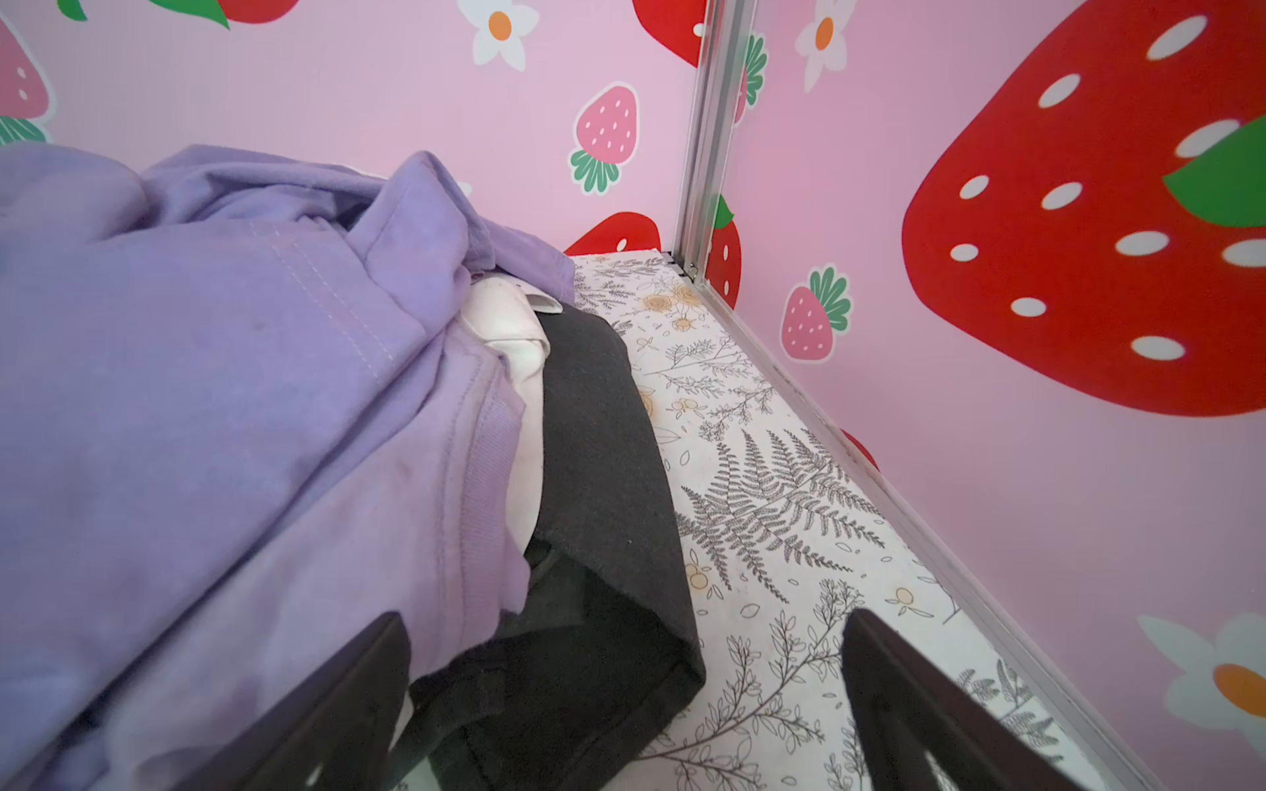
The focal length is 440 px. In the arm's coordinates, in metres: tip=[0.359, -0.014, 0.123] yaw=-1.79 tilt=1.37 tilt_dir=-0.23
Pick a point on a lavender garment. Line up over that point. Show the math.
Lavender garment: at (221, 336)
Spot straight below the gripper: (601, 784)
Offset right in the image ~ -0.115 m
Offset up in the image ~ 0.065 m
Image right, in the arm's axes = (cos(yaw), sin(yaw)) = (cos(-1.79), sin(-1.79)) = (-0.217, -0.976)
Image up, in the arm's axes = (-sin(yaw), cos(yaw)) = (0.976, -0.217)
Move = offset right * image right + offset up * image up = -0.115 * (-0.217, -0.976) + 0.065 * (0.976, -0.217) = (0.088, 0.098) m
New position = tip + move = (0.359, -0.014) + (0.088, 0.098) = (0.447, 0.084) m
Distance to move = sqrt(0.088**2 + 0.098**2) = 0.132 m
Lined up before the move (within 0.02 m)? 0.132 >= 0.02, so no
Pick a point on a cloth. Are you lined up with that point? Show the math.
Cloth: at (498, 317)
Spot straight below the gripper: (601, 784)
Offset right in the image ~ -0.057 m
Offset up in the image ~ 0.142 m
Image right, in the arm's axes = (cos(yaw), sin(yaw)) = (cos(-1.79), sin(-1.79)) = (-0.217, -0.976)
Image up, in the arm's axes = (-sin(yaw), cos(yaw)) = (0.976, -0.217)
Move = offset right * image right + offset up * image up = -0.057 * (-0.217, -0.976) + 0.142 * (0.976, -0.217) = (0.151, 0.025) m
New position = tip + move = (0.359, -0.014) + (0.151, 0.025) = (0.510, 0.011) m
Distance to move = sqrt(0.151**2 + 0.025**2) = 0.153 m
Lined up (within 0.02 m)? 0.153 >= 0.02, so no
